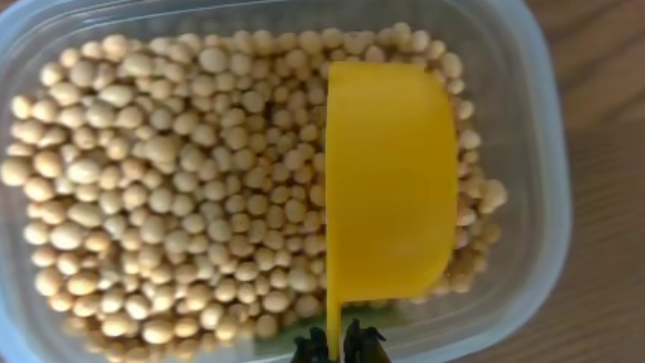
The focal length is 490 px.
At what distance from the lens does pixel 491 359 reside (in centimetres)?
21.4

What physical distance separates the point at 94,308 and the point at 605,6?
0.799 feet

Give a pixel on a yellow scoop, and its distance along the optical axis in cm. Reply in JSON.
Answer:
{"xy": [390, 184], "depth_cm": 10.0}

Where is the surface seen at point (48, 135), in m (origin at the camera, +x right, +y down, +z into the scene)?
(-0.072, -0.012, 0.128)

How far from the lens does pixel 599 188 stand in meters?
0.223

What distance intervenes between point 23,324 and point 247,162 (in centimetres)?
7.3

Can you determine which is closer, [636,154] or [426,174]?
[426,174]

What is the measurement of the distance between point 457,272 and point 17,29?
14.0 cm

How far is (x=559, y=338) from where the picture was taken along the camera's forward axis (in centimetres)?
21.9

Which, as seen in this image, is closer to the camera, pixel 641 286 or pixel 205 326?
pixel 205 326

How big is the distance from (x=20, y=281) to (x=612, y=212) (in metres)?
0.236

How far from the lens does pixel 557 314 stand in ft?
0.719

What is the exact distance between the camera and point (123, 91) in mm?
136

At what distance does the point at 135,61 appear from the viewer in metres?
0.138

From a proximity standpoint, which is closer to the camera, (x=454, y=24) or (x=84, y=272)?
(x=84, y=272)

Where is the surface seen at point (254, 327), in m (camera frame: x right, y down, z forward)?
(-0.020, 0.044, 0.143)

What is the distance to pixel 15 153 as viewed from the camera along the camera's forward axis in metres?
0.124

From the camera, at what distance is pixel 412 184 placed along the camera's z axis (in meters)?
0.101
